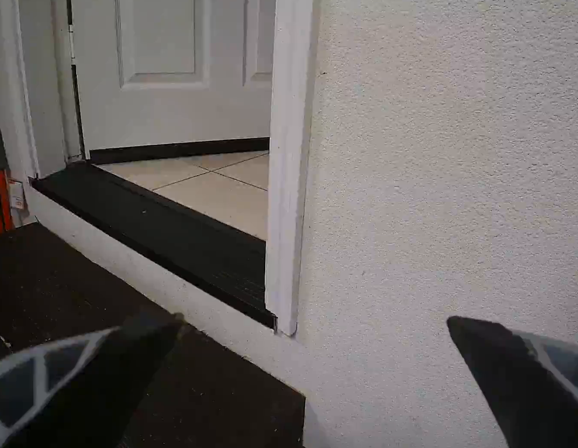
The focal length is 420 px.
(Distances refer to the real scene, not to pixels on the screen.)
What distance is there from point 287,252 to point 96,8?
0.87 m

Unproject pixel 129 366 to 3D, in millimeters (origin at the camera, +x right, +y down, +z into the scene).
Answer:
(-33, 29, 86)

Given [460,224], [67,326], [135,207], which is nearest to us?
[460,224]

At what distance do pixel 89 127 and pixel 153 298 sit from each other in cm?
53.5

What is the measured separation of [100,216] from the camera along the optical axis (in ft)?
3.06

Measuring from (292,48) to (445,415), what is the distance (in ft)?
1.65

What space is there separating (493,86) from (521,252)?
0.17 meters

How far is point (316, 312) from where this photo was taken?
609mm

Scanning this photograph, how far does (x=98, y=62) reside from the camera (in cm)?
106.3

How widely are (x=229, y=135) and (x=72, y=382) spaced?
1275 millimetres

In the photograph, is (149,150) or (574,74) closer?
(574,74)

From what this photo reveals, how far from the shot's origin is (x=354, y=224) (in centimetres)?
51.8

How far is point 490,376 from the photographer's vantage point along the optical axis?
86mm

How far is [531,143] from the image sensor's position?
0.36 metres

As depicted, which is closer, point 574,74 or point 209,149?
point 574,74

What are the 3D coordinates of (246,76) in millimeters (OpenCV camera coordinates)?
(-129, -443, 1251)

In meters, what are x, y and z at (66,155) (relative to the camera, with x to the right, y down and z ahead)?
(-0.615, -0.186, 1.137)

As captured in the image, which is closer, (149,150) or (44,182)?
(44,182)

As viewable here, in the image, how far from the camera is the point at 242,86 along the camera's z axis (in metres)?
1.26

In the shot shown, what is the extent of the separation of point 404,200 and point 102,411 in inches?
16.64

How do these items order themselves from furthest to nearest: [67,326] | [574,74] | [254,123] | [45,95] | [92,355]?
[254,123]
[45,95]
[67,326]
[574,74]
[92,355]

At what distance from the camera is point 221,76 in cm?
121.5

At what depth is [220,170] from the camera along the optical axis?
119.8 centimetres
